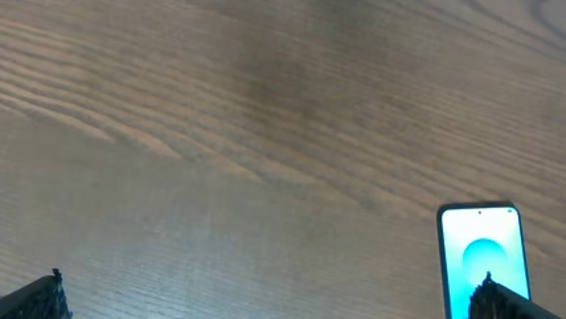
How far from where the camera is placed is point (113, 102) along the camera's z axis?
1.218ft

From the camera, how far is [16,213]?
1.136 ft

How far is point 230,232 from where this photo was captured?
36.5 centimetres

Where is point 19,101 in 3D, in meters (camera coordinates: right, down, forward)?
(-0.228, -0.050, 0.362)

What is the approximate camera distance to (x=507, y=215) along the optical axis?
0.39 metres

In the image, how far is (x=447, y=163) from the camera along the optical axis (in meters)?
0.40

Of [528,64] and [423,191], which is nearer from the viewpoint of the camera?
[423,191]

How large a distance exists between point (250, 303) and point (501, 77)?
1.049 ft

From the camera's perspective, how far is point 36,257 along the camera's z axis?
0.34 m

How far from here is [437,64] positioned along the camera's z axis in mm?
416

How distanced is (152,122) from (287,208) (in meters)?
0.14

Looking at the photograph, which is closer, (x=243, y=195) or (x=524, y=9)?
(x=243, y=195)

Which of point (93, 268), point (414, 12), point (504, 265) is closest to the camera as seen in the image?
point (93, 268)

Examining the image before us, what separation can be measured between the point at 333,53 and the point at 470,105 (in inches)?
5.49

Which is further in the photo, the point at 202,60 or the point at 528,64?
the point at 528,64

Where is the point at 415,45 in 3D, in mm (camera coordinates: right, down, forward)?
(128, -110, 417)

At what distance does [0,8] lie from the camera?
37.3cm

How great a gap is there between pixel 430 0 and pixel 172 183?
12.03 inches

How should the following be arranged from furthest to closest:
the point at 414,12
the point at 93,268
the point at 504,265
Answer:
1. the point at 414,12
2. the point at 504,265
3. the point at 93,268

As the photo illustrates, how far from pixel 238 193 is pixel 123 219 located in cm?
9.8

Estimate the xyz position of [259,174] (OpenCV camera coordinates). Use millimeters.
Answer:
(-21, 13, 377)

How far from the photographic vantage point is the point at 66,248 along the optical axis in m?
0.35

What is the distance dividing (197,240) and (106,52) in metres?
0.19
